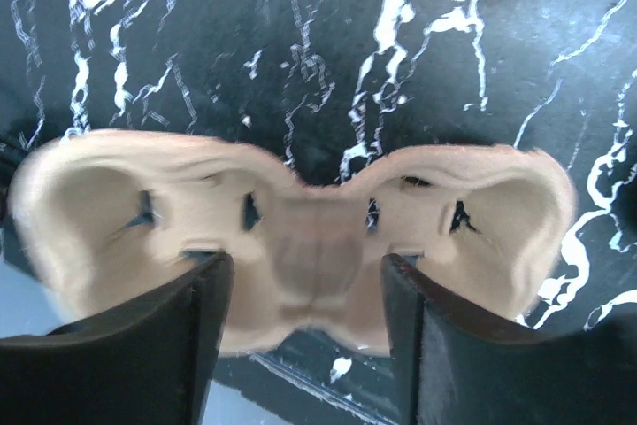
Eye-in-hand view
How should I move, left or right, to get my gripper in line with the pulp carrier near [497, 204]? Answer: Right
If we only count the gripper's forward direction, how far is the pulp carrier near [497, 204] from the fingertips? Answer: ~2.7 centimetres
